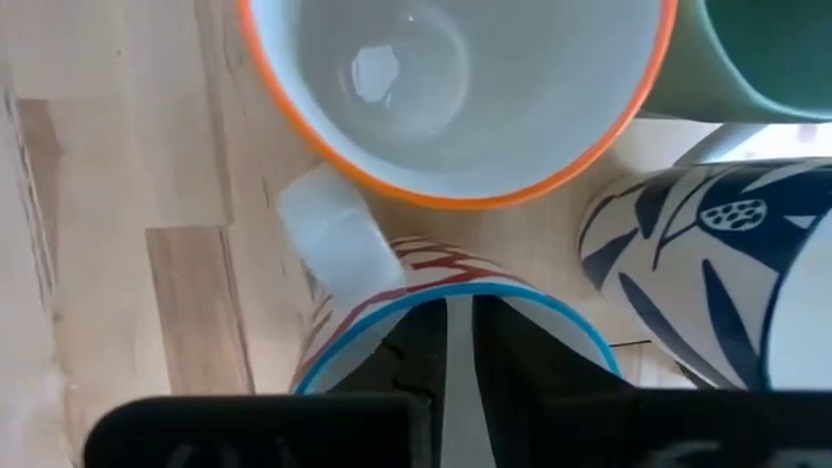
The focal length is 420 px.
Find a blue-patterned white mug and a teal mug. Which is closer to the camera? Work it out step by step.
Blue-patterned white mug: pixel (706, 235), depth ≈ 12.6 cm
Teal mug: pixel (715, 83), depth ≈ 10.6 cm
Comparison: 10.6 < 12.6
Closer to the camera: teal mug
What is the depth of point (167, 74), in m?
0.204
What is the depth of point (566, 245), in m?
0.213
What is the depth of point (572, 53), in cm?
10.5
